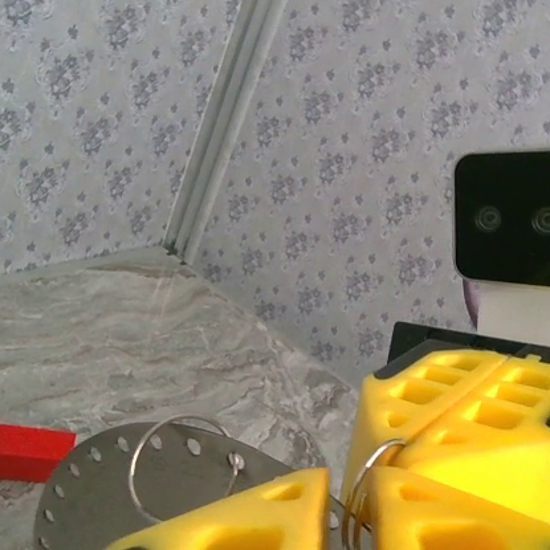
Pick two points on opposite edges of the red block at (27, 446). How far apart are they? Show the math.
Real size ≈ 4.0 cm
Edge pixels: (24, 480), (30, 428)
Apparent size = √((30 − 24)² + (480 − 428)²) = 52 px
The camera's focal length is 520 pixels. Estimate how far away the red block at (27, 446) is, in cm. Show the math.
Distance from the camera = focal length × real size / apparent size = 520 × 4.0 / 52 = 40.0 cm
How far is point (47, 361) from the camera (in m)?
0.517
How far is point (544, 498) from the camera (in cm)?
9.9
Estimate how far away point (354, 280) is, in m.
0.768
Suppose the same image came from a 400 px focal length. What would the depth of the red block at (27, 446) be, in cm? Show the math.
Distance from the camera = focal length × real size / apparent size = 400 × 4.0 / 52 = 30.8 cm
